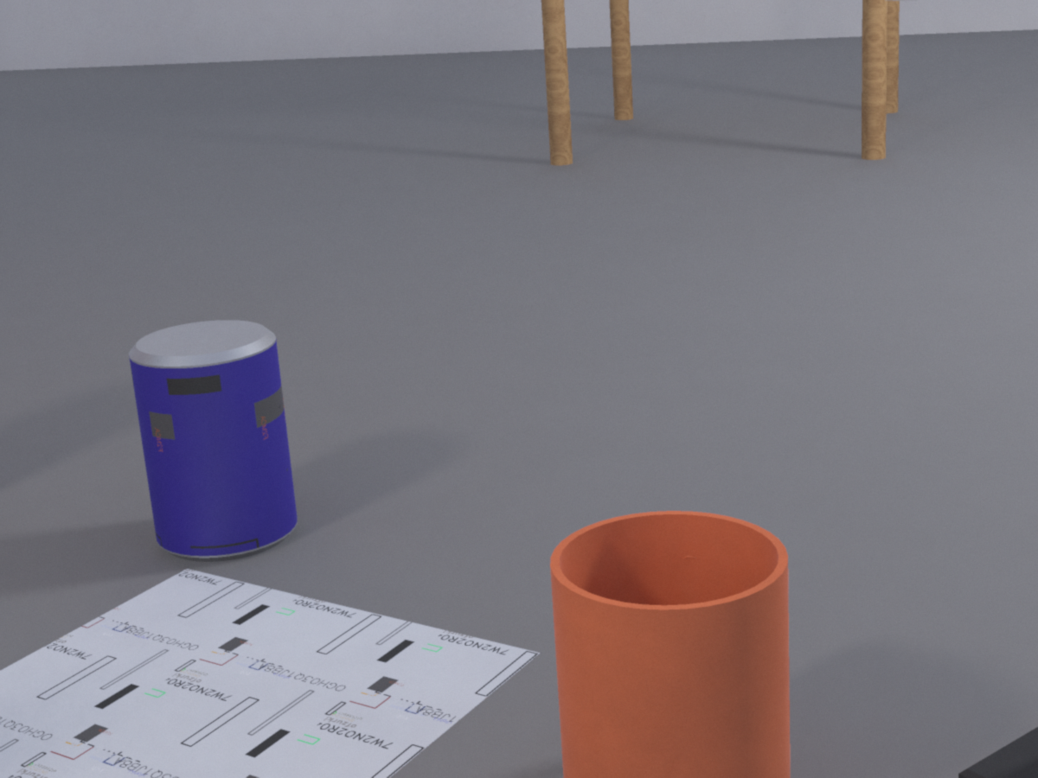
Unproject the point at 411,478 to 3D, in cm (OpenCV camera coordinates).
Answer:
(-6.2, 5.1, 86.3)

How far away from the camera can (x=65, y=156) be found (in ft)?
7.309

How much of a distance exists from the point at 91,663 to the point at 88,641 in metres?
0.023

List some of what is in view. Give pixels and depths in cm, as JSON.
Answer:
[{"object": "mug", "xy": [672, 658], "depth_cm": 46.1}]

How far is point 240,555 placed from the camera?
2.513ft

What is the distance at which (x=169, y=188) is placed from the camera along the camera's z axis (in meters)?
1.891

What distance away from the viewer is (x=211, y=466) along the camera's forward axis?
74.8 cm

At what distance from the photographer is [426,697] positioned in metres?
0.621

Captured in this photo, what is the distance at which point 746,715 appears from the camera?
0.473 metres

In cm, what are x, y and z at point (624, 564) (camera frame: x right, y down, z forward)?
(3.7, 6.2, 53.0)

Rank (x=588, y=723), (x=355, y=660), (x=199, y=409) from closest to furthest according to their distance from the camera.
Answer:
(x=588, y=723), (x=355, y=660), (x=199, y=409)

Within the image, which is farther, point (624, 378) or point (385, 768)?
point (624, 378)

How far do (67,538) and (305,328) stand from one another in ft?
1.359

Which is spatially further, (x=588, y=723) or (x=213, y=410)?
(x=213, y=410)

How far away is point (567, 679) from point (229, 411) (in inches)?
12.24

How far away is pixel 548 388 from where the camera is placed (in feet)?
3.304

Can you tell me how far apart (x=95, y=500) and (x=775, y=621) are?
0.504 meters

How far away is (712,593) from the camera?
531 mm
